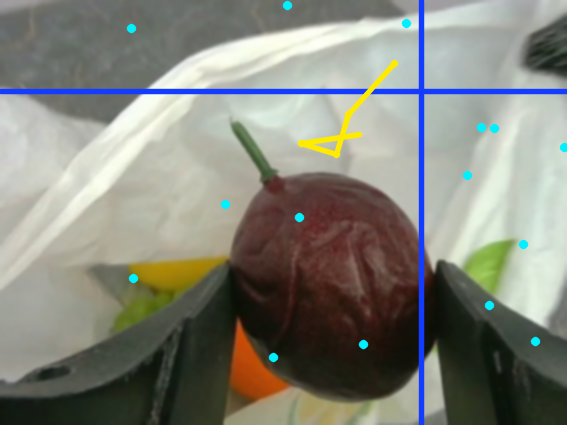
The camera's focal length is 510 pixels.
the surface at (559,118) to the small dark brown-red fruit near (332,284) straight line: 123 mm
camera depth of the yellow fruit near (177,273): 353 mm
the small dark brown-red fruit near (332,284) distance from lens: 120 mm
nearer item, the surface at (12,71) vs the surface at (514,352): The surface at (514,352)
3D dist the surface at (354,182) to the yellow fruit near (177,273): 236 mm
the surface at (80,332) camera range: 392 mm
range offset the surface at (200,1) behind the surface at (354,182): 479 mm
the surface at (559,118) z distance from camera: 182 mm
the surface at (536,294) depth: 169 mm
